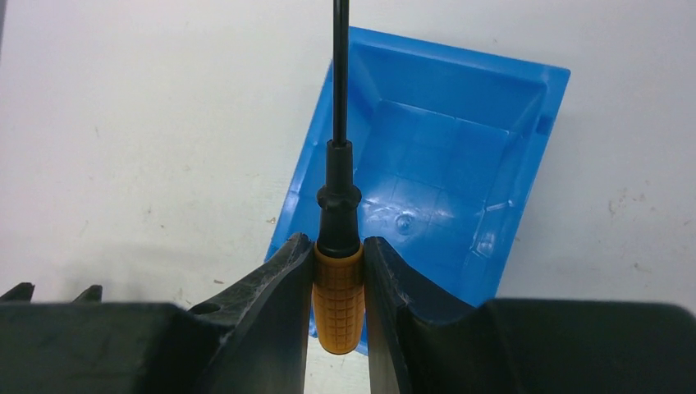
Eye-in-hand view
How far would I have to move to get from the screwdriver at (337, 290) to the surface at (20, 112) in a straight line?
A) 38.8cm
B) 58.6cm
B
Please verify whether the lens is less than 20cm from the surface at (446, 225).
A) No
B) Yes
A
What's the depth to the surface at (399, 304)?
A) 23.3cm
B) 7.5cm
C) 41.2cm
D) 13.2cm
B
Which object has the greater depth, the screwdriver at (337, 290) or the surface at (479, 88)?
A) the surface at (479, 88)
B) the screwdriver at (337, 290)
A
